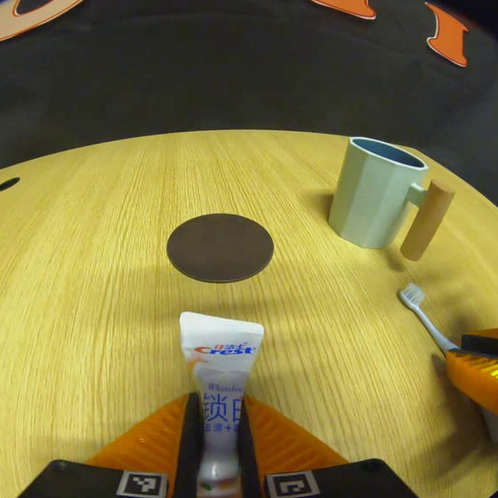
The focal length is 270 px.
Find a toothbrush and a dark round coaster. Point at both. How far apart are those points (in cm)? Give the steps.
Toothbrush: at (412, 295), depth: about 17.2 cm
Dark round coaster: at (220, 244), depth: about 21.5 cm
Offset in the image plane: about 15.5 cm
Depth offset = 21.5 - 17.2 = 4.3 cm
Straight-line distance = sqrt(offset in the image plane^2 + depth offset^2) = sqrt(15.5^2 + 4.3^2) = 16.1 cm
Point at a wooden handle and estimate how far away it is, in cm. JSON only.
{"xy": [439, 194], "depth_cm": 12.8}
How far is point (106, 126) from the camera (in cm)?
41.3
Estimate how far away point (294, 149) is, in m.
0.385
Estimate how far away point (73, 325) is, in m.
0.168
